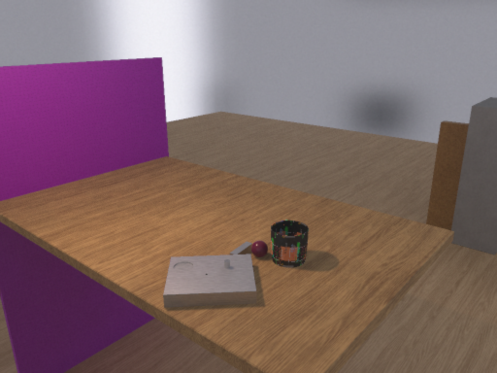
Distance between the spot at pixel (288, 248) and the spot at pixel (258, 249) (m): 0.08
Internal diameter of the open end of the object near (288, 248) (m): 0.08
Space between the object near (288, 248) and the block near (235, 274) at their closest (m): 0.05
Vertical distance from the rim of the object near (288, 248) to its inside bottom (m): 0.08
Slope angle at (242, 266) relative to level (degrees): 0
